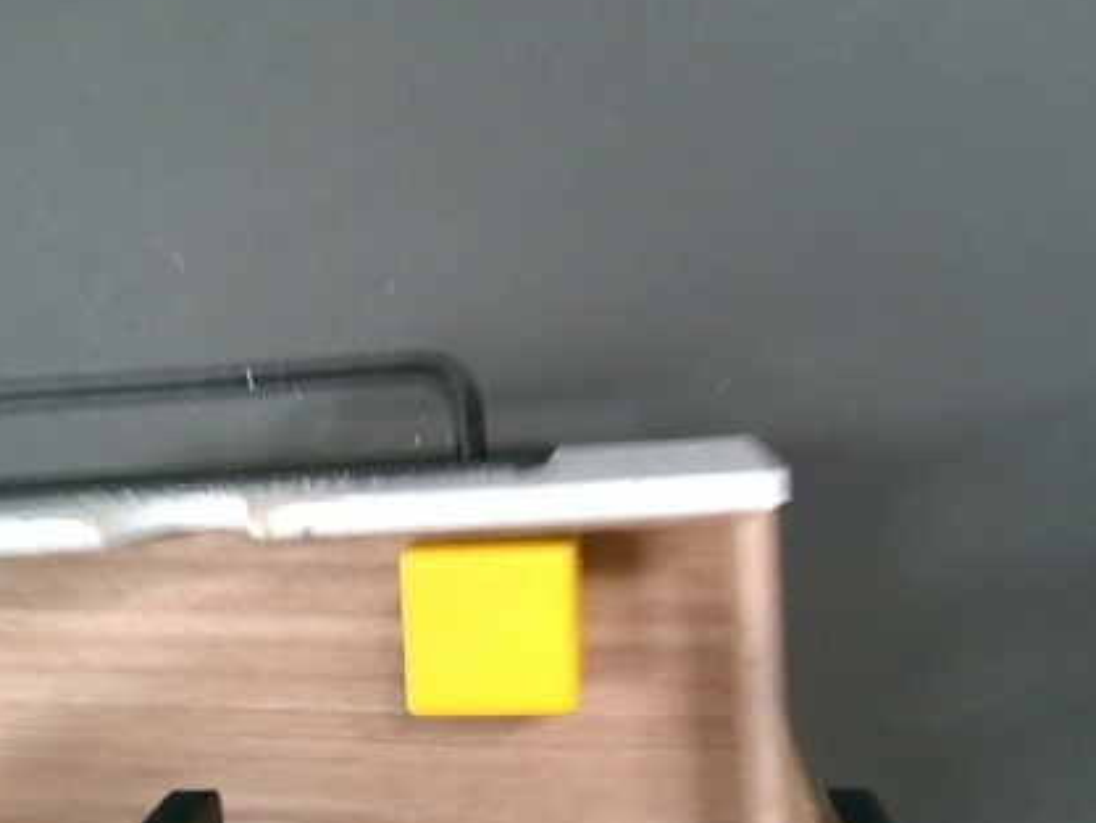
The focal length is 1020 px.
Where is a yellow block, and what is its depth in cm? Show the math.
Pixel: (490, 606)
Endpoints: (403, 627), (579, 627)
Span in the image = 579 - 403 = 176 px
True span ~ 5.0 cm
Distance from the camera = focal length * true span / span in the image = 1020 * 5.0 / 176 = 29.0 cm
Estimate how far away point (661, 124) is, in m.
0.422
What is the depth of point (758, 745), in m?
0.298
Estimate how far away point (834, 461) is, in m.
0.443
